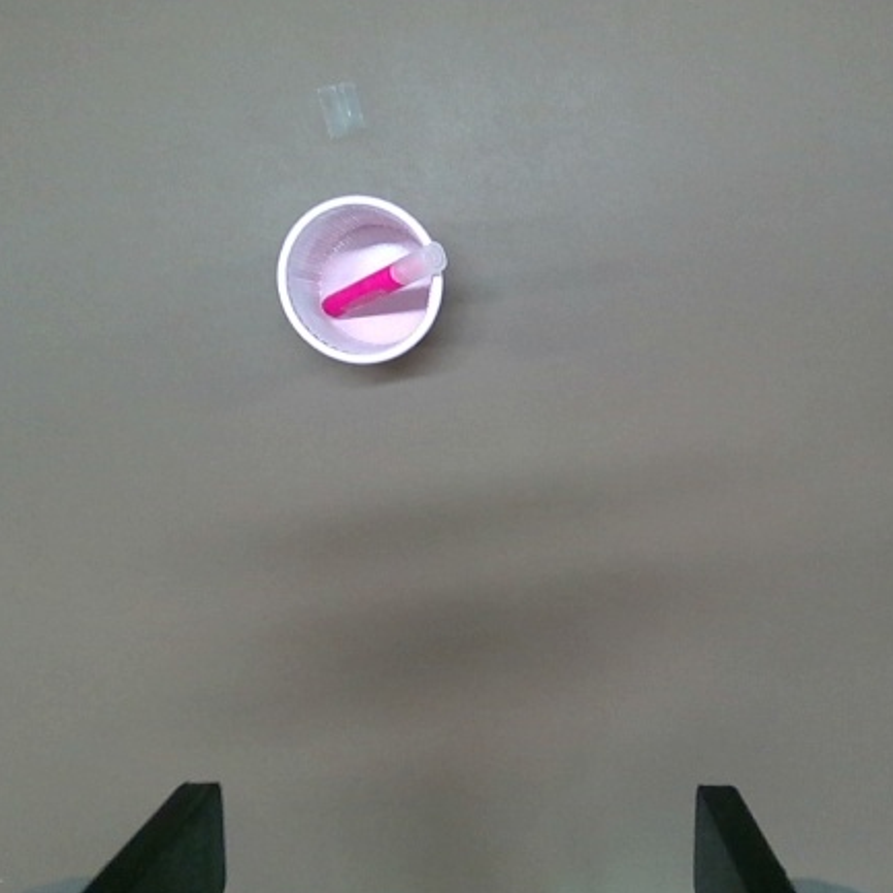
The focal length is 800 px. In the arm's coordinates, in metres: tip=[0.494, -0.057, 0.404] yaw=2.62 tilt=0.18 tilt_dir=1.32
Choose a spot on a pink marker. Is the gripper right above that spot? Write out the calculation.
Pink marker: at (421, 262)
Where the gripper would land: (469, 436)
Offset right in the picture: about -0.021 m
Offset up in the picture: about 0.115 m
Picture right, in the arm's axes = (cos(yaw), sin(yaw)) = (cos(2.62), sin(2.62)) = (-0.867, 0.498)
Picture up, in the arm's axes = (-sin(yaw), cos(yaw)) = (-0.498, -0.867)
Move = offset right * picture right + offset up * picture up = -0.021 * (-0.867, 0.498) + 0.115 * (-0.498, -0.867) = (-0.039, -0.110) m
Target = tip + move = (0.494, -0.057) + (-0.039, -0.110) = (0.455, -0.167) m
Distance to move = sqrt((-0.039)^2 + (-0.110)^2) = 0.117 m
Lined up (within 0.02 m)? 0.117 >= 0.02, so no
